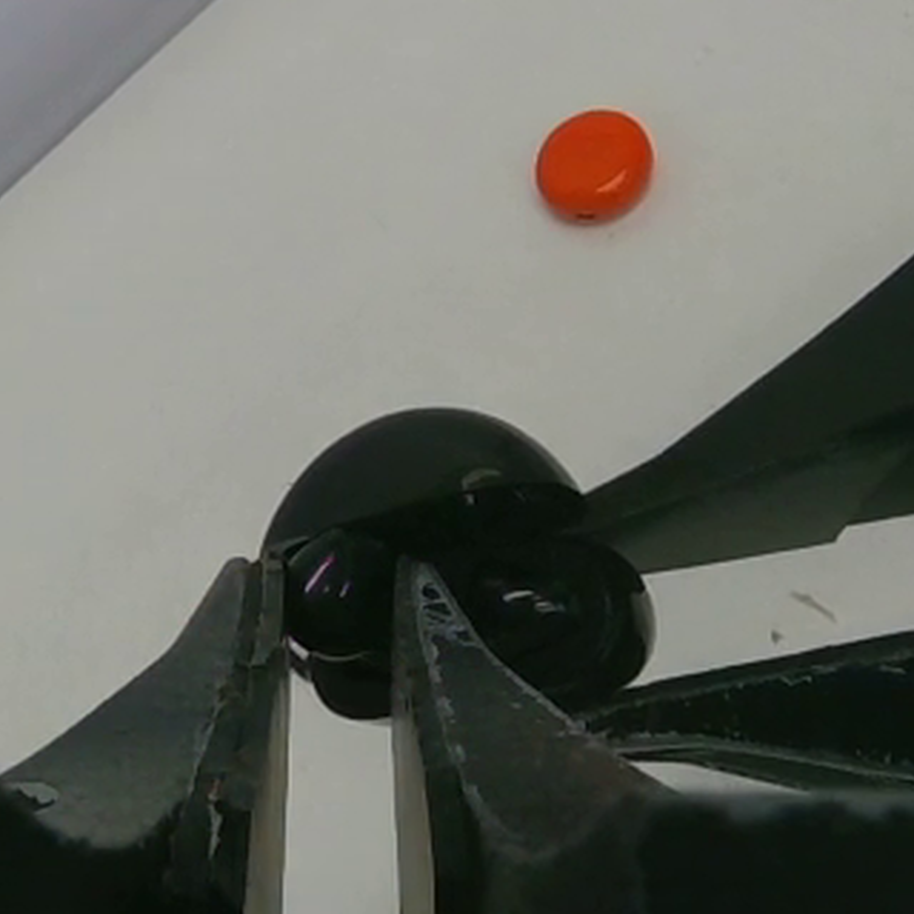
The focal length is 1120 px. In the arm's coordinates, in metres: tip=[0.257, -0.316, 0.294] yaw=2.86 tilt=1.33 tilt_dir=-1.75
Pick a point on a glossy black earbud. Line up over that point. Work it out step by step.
Glossy black earbud: pixel (347, 578)
Where the gripper would land: (344, 583)
Error right in the picture: about 0.002 m
Error up in the picture: about 0.000 m
Picture right, in the arm's axes = (cos(yaw), sin(yaw)) = (cos(2.86), sin(2.86)) = (-0.961, 0.278)
Picture up, in the arm's axes = (-sin(yaw), cos(yaw)) = (-0.278, -0.961)
Move = error right * picture right + error up * picture up = 0.002 * (-0.961, 0.278) + 0.000 * (-0.278, -0.961) = (-0.002, 0.001) m
New position = tip + move = (0.257, -0.316) + (-0.002, 0.001) = (0.255, -0.315) m
Distance to move = sqrt((-0.002)^2 + 0.001^2) = 0.002 m
Lined up to begin with (within 0.02 m)? 0.002 < 0.02, so yes
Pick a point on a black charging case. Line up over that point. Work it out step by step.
Black charging case: pixel (427, 464)
Where the gripper would land: (344, 583)
Error right in the picture: about 0.013 m
Error up in the picture: about 0.014 m
Picture right, in the arm's axes = (cos(yaw), sin(yaw)) = (cos(2.86), sin(2.86)) = (-0.961, 0.278)
Picture up, in the arm's axes = (-sin(yaw), cos(yaw)) = (-0.278, -0.961)
Move = error right * picture right + error up * picture up = 0.013 * (-0.961, 0.278) + 0.014 * (-0.278, -0.961) = (-0.016, -0.010) m
New position = tip + move = (0.257, -0.316) + (-0.016, -0.010) = (0.241, -0.326) m
Distance to move = sqrt((-0.016)^2 + (-0.010)^2) = 0.019 m
Lined up to begin with (within 0.02 m)? 0.019 < 0.02, so yes
